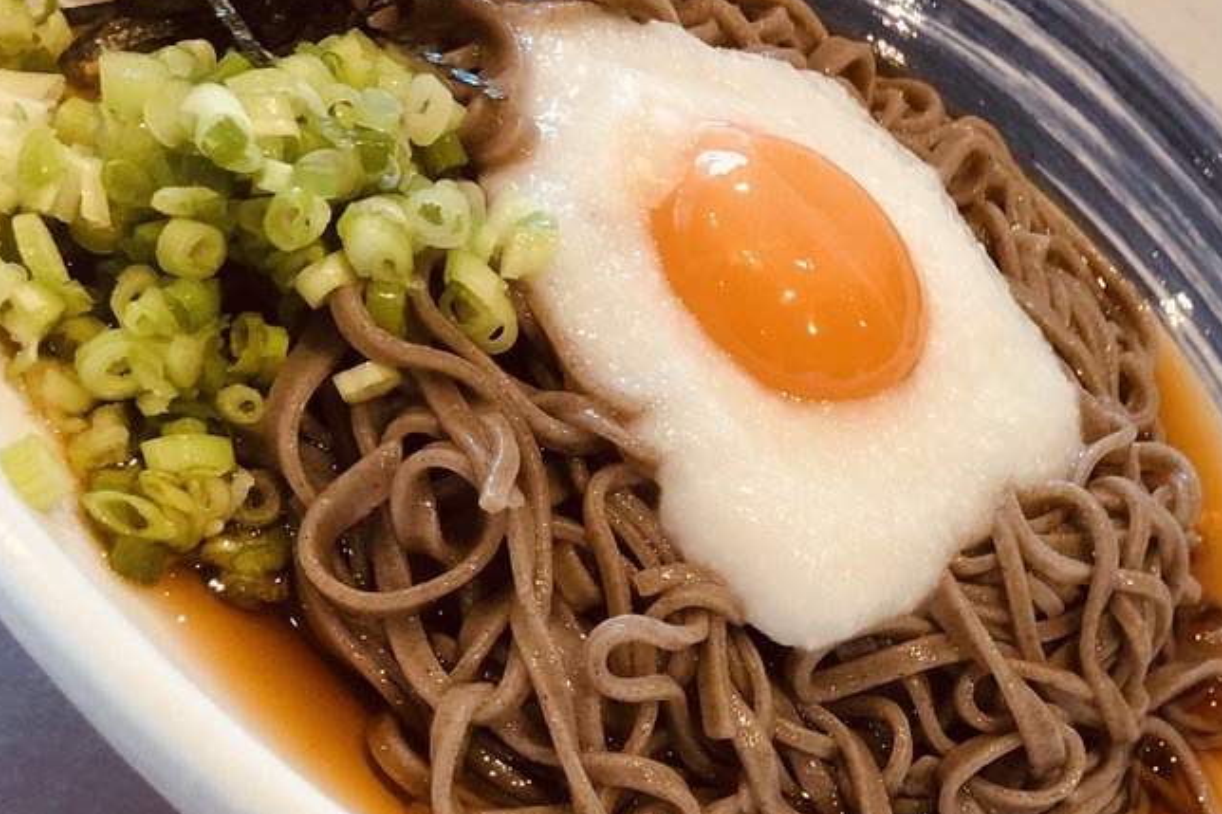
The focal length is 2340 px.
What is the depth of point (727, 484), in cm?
27.9
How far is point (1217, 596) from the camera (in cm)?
33.7
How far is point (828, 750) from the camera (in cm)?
28.8
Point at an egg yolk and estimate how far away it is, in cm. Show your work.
Position in the image: (790, 266)
Edges: (687, 156), (900, 380)
Size in pixels = sqrt((900 - 687)^2 + (380 - 156)^2) = 309 px
True size ≈ 3.8 cm
Distance from the camera = focal length * true size / size in pixels = 2340 * 3.8 / 309 = 28.8 cm
